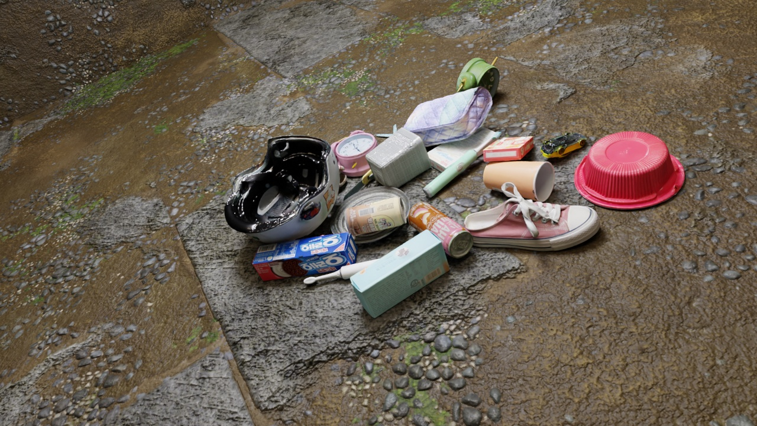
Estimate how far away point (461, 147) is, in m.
1.234
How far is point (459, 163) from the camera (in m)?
1.175
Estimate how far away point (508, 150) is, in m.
1.131
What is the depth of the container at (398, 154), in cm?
123.8
